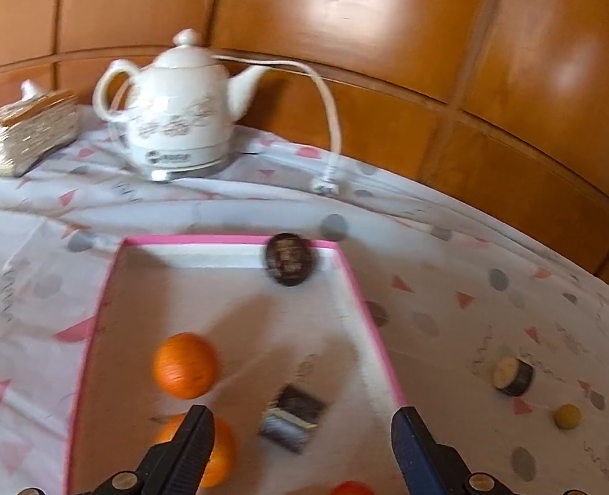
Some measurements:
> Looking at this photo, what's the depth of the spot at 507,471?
19.0 centimeters, roughly.
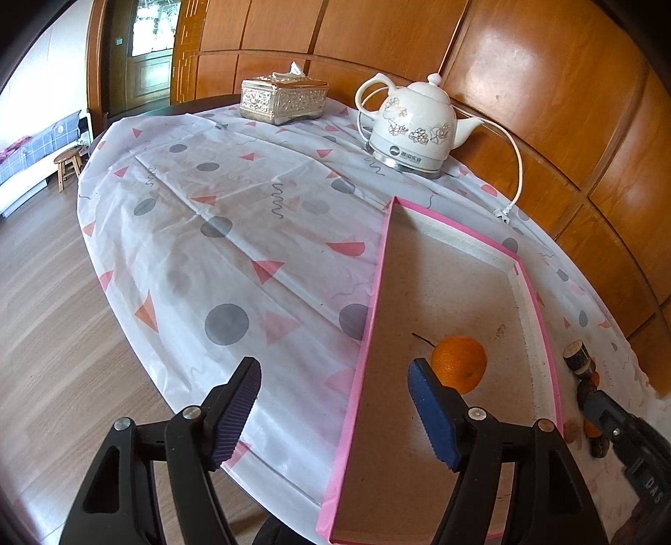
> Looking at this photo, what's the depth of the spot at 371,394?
15.3 centimeters, roughly.
